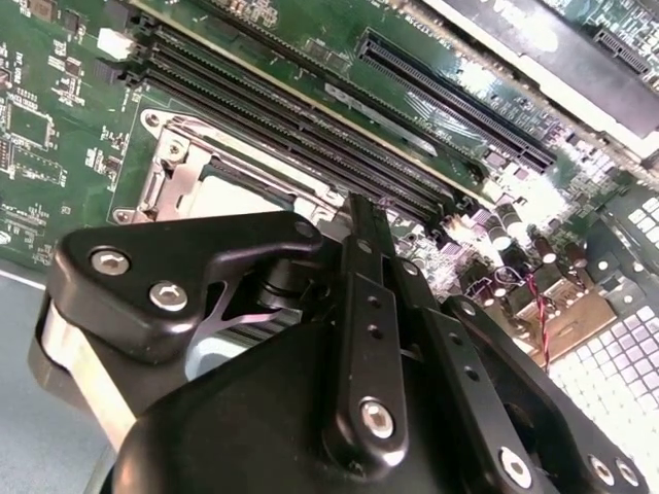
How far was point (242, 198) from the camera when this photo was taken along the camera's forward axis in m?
0.18

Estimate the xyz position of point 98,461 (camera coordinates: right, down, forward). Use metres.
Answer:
(-0.102, 0.096, 0.178)

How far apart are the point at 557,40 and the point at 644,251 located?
0.12m

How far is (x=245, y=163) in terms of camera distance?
0.17m

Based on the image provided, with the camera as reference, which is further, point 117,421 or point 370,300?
point 370,300

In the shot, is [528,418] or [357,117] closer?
[528,418]

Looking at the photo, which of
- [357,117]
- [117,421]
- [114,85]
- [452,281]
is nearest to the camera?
[117,421]

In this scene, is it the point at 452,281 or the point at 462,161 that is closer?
the point at 462,161

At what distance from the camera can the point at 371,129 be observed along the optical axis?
0.439ft

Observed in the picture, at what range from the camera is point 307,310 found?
0.354 feet

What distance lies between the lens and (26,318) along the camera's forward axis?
0.20 m

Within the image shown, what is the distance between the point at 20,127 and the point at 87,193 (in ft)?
0.12

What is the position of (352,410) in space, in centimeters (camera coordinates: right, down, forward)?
(0.4, 2.5, 6.2)

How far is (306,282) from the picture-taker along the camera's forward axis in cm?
11.0

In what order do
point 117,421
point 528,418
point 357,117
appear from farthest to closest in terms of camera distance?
point 357,117, point 528,418, point 117,421

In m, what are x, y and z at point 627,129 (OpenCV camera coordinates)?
(0.066, -0.026, 0.089)

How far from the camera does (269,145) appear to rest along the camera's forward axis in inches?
6.50

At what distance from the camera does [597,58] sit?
0.08 meters

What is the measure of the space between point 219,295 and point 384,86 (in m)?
0.10

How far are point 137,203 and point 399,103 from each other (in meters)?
0.13

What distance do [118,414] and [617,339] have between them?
7.60 inches

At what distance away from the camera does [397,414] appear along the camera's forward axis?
66mm

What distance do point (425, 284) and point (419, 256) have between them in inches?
3.40
